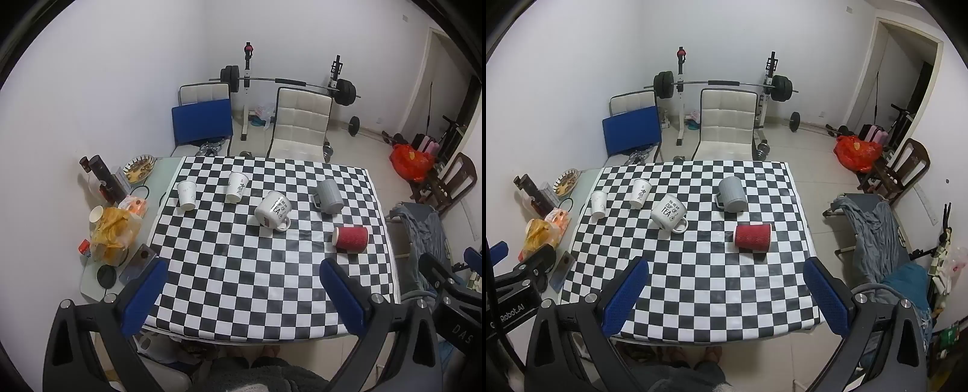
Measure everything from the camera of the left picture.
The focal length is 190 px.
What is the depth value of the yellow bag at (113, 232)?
roughly 15.8 inches

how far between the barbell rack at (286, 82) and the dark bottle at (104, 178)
roughly 74.2 inches

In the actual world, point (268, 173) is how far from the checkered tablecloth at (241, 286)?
roughly 17.4 inches

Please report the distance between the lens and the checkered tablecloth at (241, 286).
roughly 18.9 inches

